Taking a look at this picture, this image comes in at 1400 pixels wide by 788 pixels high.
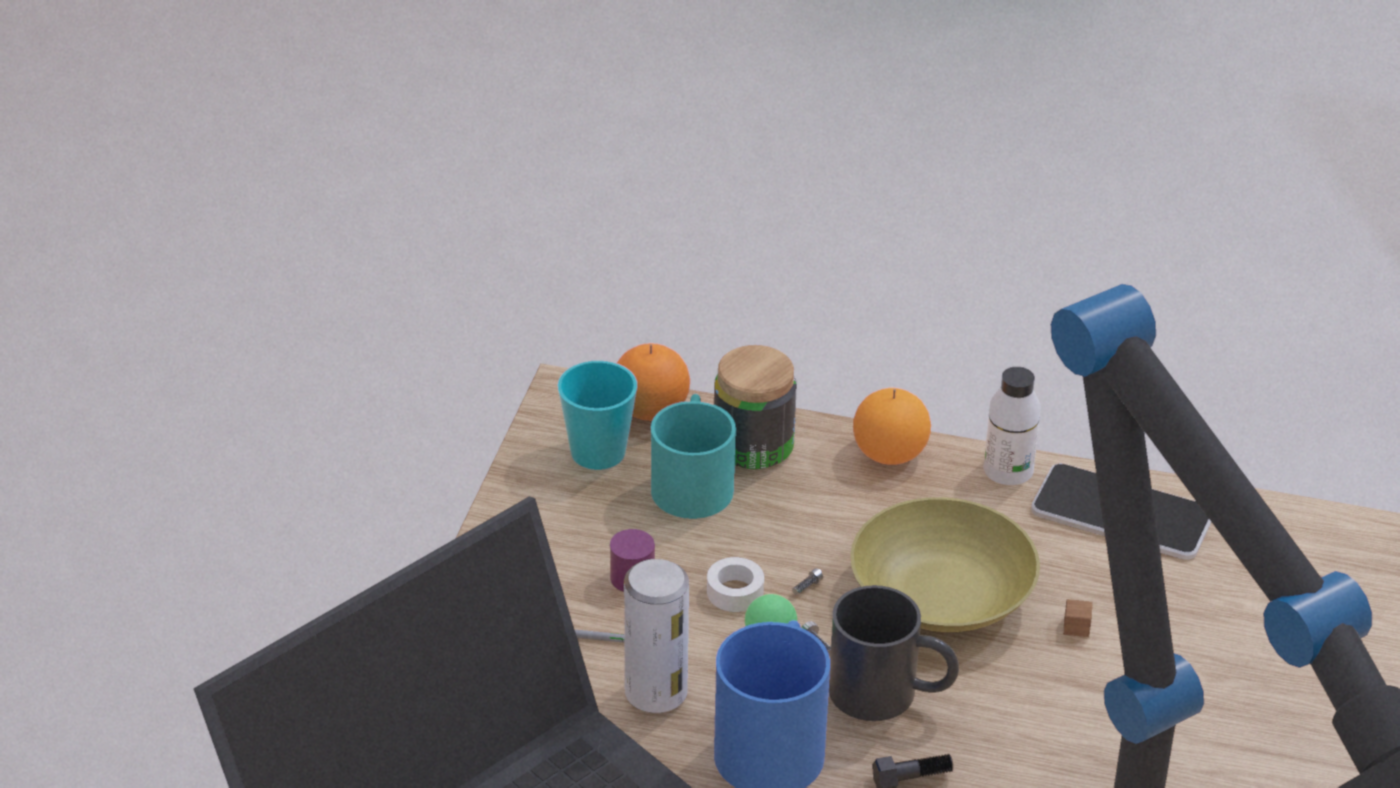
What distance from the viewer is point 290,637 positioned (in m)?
2.193

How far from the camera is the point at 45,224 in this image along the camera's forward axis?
4.332 metres

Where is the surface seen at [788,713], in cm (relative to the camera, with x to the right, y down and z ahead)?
(7.0, 25.4, 228.0)

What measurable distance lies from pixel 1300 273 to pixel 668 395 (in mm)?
1864

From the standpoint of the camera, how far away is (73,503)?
3843 millimetres

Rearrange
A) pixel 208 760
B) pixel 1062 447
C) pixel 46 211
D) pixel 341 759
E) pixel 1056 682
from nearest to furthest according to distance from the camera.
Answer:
pixel 341 759 < pixel 1056 682 < pixel 208 760 < pixel 1062 447 < pixel 46 211

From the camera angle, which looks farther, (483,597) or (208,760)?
(208,760)

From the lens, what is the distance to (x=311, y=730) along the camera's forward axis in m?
2.216

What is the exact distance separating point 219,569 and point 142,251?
0.724 m

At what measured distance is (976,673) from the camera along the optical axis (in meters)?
2.451

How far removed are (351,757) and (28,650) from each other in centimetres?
149.7

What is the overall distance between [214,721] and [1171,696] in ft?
2.366

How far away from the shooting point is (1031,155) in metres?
4.508

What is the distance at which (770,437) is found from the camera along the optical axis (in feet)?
8.615

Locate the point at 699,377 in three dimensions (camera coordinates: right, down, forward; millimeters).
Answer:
(-1, -23, 4067)

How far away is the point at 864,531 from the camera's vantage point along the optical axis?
8.312 ft

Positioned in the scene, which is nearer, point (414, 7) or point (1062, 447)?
point (1062, 447)
